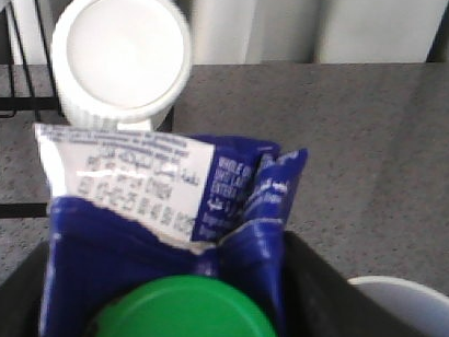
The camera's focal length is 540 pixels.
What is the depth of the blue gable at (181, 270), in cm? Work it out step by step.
Physical size ≈ 4.0 cm
Opposite edges: (48, 272), (280, 269)
Apparent size = √((280 - 48)² + (272 - 269)²) = 232 px
Distance = focal length · physical size / apparent size = 540 · 4.0 / 232 = 9.3 cm
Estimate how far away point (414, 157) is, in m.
0.45
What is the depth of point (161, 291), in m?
0.08
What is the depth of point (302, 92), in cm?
51.6
